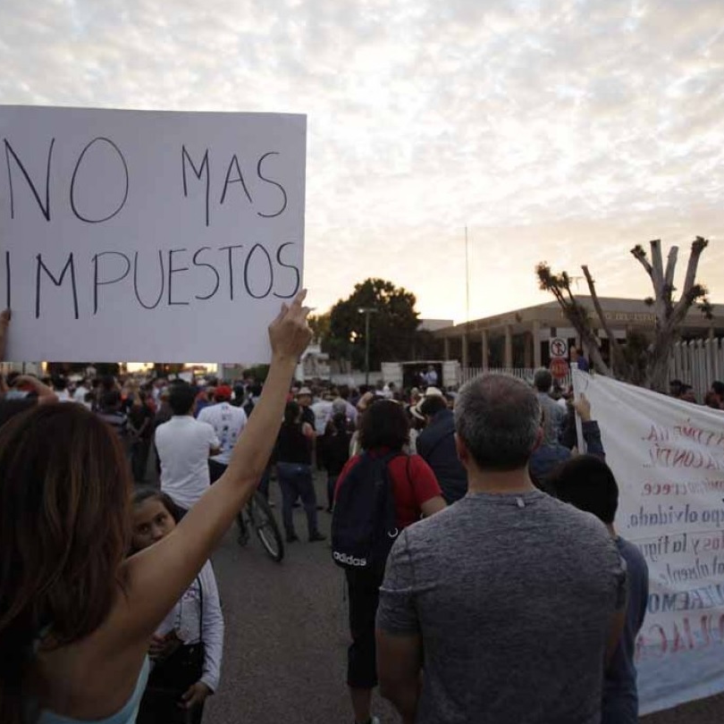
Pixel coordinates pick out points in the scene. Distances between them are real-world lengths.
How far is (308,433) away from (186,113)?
658cm

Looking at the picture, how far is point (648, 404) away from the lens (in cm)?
433

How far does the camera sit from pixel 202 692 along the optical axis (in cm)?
238

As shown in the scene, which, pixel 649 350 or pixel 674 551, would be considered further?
pixel 649 350

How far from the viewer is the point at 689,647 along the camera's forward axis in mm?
4016

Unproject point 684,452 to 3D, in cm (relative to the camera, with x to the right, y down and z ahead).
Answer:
(204, 57, 430)

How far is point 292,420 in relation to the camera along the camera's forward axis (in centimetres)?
832

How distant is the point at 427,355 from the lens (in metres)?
55.1

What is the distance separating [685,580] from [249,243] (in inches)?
140

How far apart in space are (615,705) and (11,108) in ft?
8.62

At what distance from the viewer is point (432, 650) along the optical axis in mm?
1666

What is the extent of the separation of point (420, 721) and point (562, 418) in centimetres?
441

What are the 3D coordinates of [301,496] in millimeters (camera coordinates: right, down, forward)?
(-772, 1712, 8479)

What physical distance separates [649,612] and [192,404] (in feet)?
12.7

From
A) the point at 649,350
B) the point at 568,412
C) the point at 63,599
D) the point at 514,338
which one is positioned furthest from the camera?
the point at 514,338

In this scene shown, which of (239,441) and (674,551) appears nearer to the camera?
(239,441)

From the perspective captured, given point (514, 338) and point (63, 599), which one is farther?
point (514, 338)

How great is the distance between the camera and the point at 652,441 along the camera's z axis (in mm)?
4276

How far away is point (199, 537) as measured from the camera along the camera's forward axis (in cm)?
128

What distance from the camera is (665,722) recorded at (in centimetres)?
377

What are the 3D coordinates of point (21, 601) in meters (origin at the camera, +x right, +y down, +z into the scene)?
(-0.58, 0.41, 1.13)

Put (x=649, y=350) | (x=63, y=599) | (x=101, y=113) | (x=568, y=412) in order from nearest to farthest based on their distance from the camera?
(x=63, y=599) < (x=101, y=113) < (x=568, y=412) < (x=649, y=350)

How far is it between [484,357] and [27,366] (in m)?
21.3
